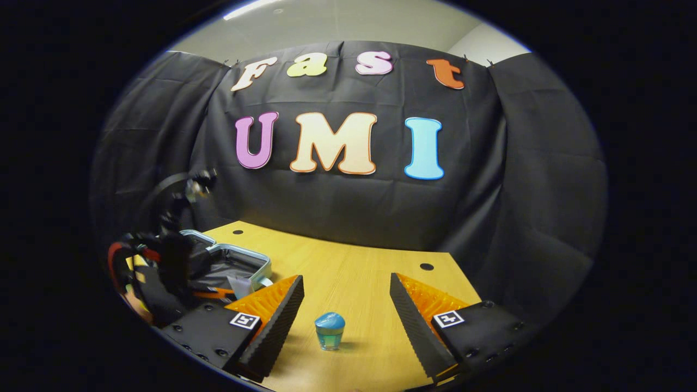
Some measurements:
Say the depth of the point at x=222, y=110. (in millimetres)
708 millimetres
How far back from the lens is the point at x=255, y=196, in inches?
30.3 inches
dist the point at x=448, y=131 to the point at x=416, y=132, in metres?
0.164 metres
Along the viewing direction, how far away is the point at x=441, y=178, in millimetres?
653 millimetres
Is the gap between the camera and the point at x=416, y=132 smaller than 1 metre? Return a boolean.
true
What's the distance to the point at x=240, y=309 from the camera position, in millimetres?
73 millimetres
